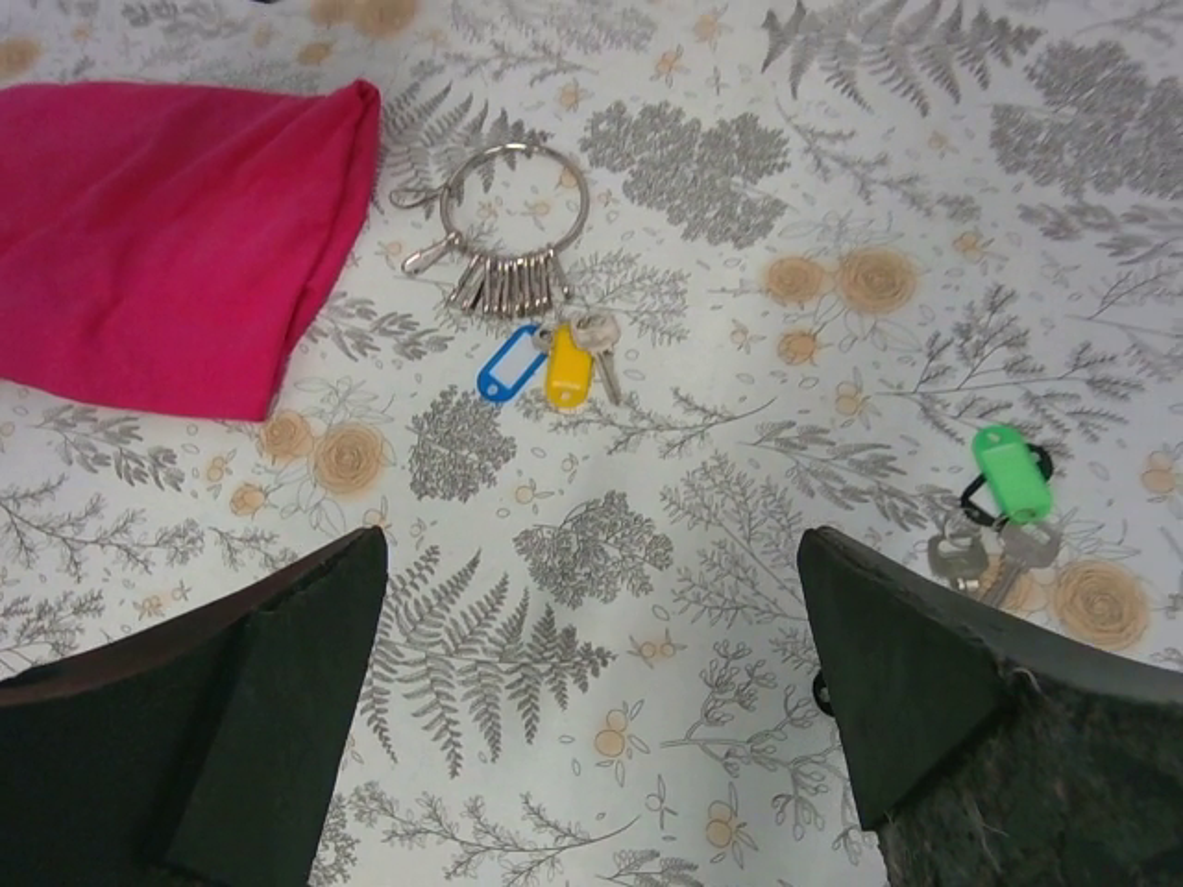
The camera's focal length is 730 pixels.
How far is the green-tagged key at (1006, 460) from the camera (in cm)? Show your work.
Real size ≈ 4.7 cm
Endpoints: (990, 427), (1036, 520)
Size in the image = √((1036 − 990)² + (520 − 427)²) = 104 px
Depth = focal length × real size / size in the image = 730 × 4.7 / 104 = 33.0 cm
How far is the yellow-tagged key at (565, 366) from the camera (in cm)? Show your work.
Real size ≈ 2.3 cm
Endpoints: (547, 364), (591, 370)
Size in the image = √((591 − 547)² + (370 − 364)²) = 44 px
Depth = focal length × real size / size in the image = 730 × 2.3 / 44 = 38.2 cm
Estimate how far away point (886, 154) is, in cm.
39.3
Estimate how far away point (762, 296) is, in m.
0.38
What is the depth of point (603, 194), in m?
0.41
